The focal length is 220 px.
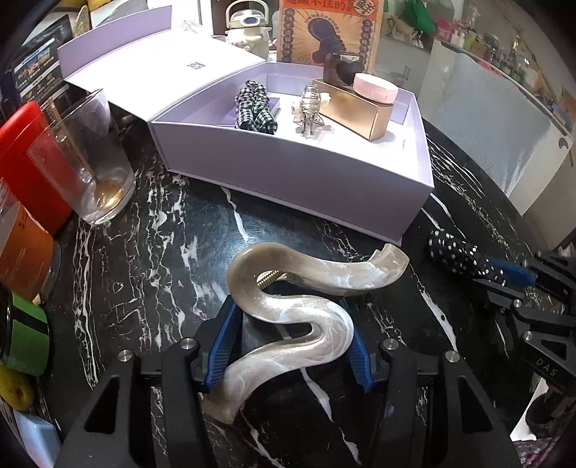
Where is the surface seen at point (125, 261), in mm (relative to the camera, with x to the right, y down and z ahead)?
(-126, 14, 138)

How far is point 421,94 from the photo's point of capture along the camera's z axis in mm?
1170

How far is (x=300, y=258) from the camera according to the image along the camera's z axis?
9.6 cm

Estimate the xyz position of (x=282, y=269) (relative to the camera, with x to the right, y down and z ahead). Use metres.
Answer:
(-0.002, 0.011, 0.093)

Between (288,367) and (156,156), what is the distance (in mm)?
250

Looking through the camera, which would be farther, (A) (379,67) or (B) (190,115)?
(A) (379,67)

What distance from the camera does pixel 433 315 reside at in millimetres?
121

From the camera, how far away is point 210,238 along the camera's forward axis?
5.95 inches

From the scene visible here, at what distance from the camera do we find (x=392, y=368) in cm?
6.1

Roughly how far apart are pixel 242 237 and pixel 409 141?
194 millimetres

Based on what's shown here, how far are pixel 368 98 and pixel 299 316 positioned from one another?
0.225 meters

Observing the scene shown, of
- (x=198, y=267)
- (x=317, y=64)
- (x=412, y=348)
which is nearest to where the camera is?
(x=412, y=348)

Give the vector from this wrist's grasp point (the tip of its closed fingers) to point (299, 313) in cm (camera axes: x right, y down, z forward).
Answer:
(0.6, -0.5, -3.9)

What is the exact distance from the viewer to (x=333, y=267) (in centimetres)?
9.8

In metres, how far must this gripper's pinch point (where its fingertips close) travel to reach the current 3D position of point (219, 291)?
0.042

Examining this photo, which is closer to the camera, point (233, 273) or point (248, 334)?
point (233, 273)

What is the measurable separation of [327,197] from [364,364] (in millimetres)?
106

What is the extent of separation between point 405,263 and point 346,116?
0.195 metres

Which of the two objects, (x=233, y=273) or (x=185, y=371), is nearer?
(x=185, y=371)

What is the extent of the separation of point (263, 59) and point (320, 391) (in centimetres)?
39.3

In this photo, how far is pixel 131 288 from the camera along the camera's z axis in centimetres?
12.8

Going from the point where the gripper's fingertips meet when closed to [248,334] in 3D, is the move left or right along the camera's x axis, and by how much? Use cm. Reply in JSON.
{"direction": "left", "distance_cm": 2.2}

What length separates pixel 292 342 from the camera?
0.301 ft

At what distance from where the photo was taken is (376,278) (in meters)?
0.097

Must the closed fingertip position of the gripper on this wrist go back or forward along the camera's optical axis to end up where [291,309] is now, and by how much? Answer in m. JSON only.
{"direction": "back", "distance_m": 0.039}

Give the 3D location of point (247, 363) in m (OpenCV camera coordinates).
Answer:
(-0.017, 0.050, 0.081)

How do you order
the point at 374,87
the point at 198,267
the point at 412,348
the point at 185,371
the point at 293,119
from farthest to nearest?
the point at 293,119
the point at 374,87
the point at 198,267
the point at 412,348
the point at 185,371
